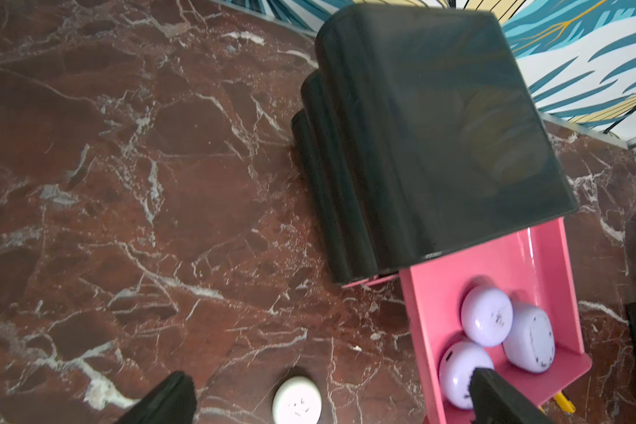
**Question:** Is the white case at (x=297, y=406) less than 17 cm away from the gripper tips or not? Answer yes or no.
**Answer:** no

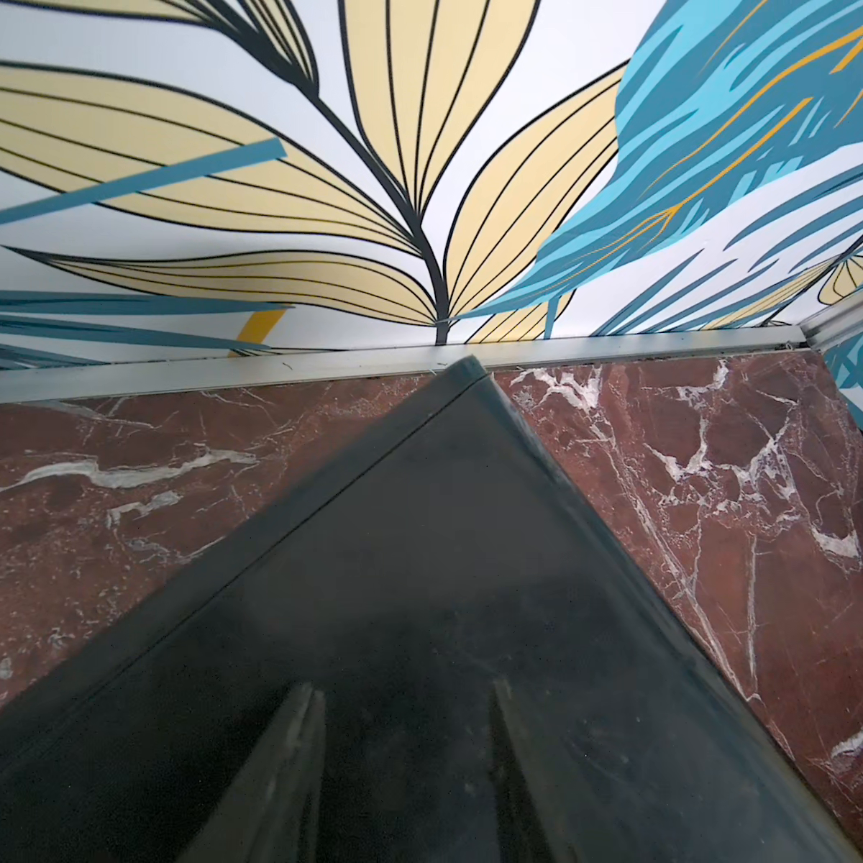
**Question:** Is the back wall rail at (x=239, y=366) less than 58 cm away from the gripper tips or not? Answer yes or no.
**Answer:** yes

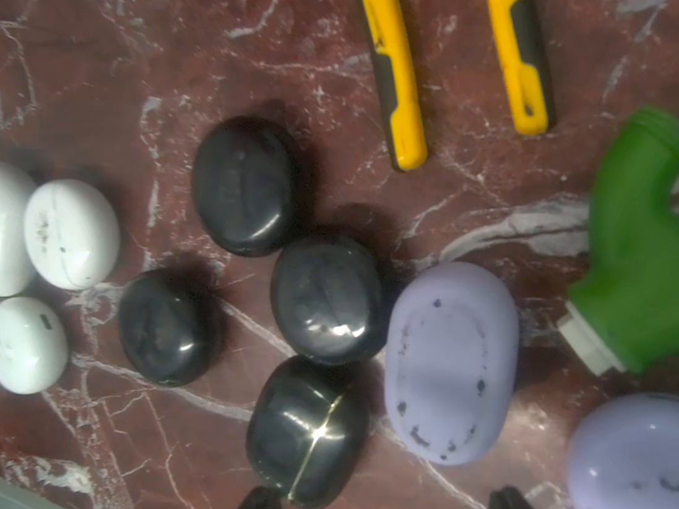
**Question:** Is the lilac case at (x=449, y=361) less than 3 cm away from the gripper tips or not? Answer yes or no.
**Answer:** no

